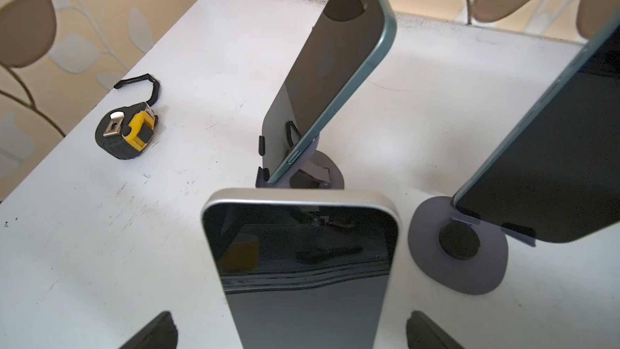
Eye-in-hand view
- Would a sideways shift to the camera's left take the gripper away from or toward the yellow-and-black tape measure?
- Toward
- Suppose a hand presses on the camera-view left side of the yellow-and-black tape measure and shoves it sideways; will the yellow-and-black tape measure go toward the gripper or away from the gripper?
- Toward the gripper
